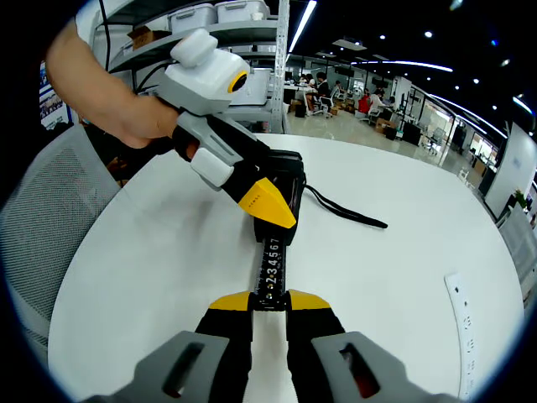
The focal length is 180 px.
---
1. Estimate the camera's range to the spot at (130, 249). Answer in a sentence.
The spot at (130, 249) appears at a camera distance of 0.169 metres.
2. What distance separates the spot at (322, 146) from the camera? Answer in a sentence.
The z-distance from the camera to the spot at (322, 146) is 0.425 metres.
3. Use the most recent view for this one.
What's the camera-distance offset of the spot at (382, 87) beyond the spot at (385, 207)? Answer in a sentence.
The front-to-back separation from the spot at (385, 207) back to the spot at (382, 87) is 3.602 metres.
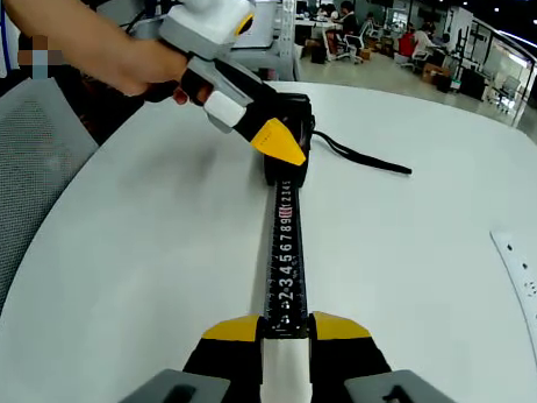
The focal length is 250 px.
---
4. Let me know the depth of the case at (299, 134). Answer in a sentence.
Relative to the camera, the case at (299, 134) sits at a depth of 0.240 metres.
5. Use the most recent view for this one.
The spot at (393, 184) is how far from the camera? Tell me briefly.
The scene depth at the spot at (393, 184) is 0.265 metres.
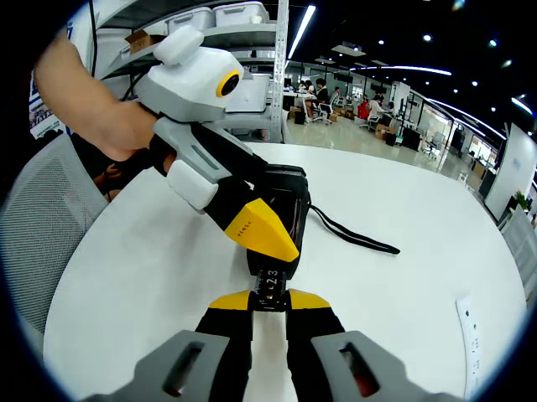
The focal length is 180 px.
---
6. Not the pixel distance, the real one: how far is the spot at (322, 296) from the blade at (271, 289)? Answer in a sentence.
The spot at (322, 296) and the blade at (271, 289) are 0.061 metres apart.
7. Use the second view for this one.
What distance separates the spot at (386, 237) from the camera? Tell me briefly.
The spot at (386, 237) sits 0.211 metres from the camera.
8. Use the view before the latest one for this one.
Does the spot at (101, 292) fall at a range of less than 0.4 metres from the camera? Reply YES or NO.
YES.
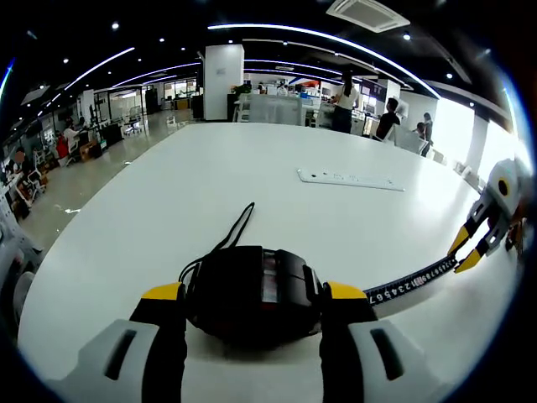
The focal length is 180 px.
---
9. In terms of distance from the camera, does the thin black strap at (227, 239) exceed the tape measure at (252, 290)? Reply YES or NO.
YES.
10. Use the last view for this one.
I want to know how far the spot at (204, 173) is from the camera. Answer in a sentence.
The range from the camera to the spot at (204, 173) is 0.337 metres.
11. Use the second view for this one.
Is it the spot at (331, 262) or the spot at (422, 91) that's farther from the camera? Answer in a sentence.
Of the spot at (331, 262) and the spot at (422, 91), the one sitting further away is the spot at (422, 91).
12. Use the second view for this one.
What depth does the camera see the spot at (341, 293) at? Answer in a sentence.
Relative to the camera, the spot at (341, 293) sits at a depth of 0.175 metres.
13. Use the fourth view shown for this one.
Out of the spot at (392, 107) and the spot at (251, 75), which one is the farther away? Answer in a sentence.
From the camera's viewpoint, the farther of the spot at (392, 107) and the spot at (251, 75) is the spot at (251, 75).
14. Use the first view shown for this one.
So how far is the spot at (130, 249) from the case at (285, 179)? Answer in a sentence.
Taking depth into account, the spot at (130, 249) and the case at (285, 179) are 0.212 metres apart.
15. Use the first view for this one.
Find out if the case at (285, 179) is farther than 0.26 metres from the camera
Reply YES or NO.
NO.
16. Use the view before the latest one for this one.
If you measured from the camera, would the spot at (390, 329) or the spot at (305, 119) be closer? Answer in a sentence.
Between the spot at (390, 329) and the spot at (305, 119), the one closer to the camera is the spot at (390, 329).
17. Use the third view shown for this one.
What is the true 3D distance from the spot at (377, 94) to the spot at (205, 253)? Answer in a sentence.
The spot at (377, 94) and the spot at (205, 253) sit about 6.369 metres from each other.
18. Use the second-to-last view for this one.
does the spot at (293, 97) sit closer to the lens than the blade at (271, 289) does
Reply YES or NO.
NO.
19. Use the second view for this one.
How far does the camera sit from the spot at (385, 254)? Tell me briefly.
The spot at (385, 254) is at a depth of 0.197 metres.
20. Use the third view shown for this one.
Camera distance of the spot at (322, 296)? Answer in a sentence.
The z-distance from the camera to the spot at (322, 296) is 0.144 metres.
